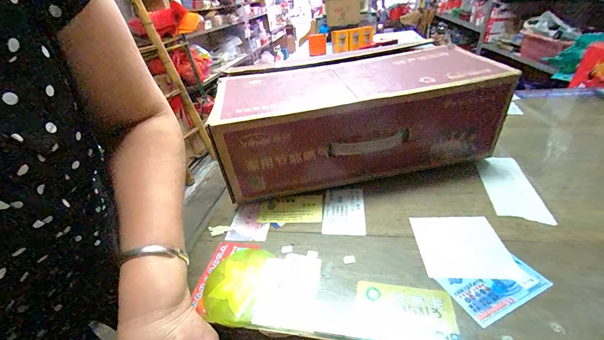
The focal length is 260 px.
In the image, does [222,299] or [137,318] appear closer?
[137,318]

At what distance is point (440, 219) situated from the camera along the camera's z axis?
0.316 meters

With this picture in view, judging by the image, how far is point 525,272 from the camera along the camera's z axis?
0.819ft

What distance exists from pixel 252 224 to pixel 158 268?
13.1 cm

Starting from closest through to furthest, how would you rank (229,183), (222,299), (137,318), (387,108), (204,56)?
(137,318) < (222,299) < (387,108) < (229,183) < (204,56)

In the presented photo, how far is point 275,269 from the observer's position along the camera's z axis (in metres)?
0.284

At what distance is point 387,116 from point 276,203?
0.617 ft

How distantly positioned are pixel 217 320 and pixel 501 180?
397 millimetres

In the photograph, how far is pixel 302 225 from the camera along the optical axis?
13.22 inches

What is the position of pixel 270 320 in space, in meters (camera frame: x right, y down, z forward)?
(-0.029, 0.138, 0.237)

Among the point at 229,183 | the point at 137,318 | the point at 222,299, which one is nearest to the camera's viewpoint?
the point at 137,318

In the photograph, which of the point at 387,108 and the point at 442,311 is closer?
the point at 442,311

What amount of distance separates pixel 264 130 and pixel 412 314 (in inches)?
9.62

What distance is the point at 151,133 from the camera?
280mm

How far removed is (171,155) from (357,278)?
24.2 centimetres

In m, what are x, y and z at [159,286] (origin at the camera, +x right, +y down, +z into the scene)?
(-0.125, 0.102, 0.227)

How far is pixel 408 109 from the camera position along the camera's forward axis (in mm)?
314

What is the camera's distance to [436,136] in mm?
362

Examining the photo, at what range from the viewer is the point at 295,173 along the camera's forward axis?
0.360 m

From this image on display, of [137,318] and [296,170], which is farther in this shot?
[296,170]

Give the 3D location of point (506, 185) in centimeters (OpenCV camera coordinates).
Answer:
(27.7, 2.1, 35.1)

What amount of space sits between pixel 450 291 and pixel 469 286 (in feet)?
0.061

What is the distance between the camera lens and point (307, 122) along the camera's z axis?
0.322 m
